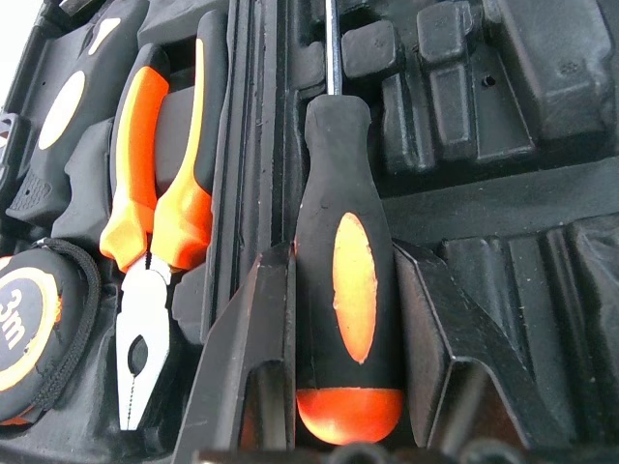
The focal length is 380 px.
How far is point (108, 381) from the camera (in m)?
0.12
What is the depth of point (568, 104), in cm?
9.0
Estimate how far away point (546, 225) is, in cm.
9.4
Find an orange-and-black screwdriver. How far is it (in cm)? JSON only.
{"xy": [349, 372], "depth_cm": 7.1}
